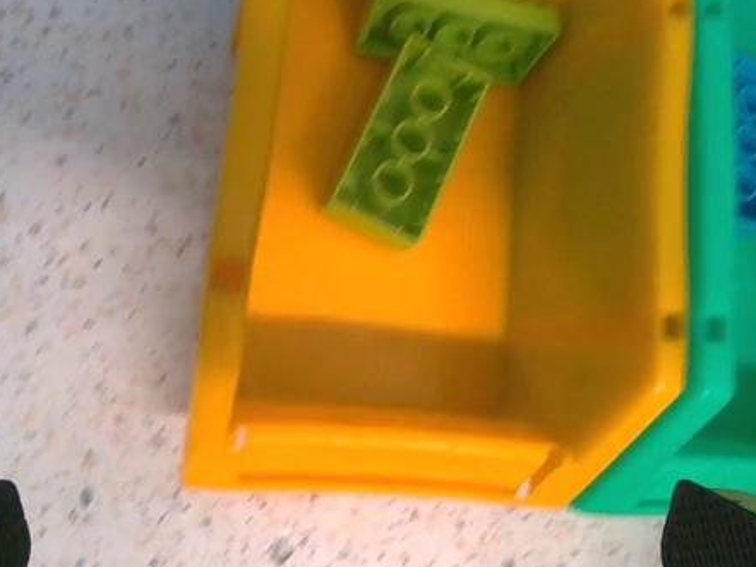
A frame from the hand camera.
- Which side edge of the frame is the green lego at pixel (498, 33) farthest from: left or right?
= left
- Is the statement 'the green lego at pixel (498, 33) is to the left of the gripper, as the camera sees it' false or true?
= false
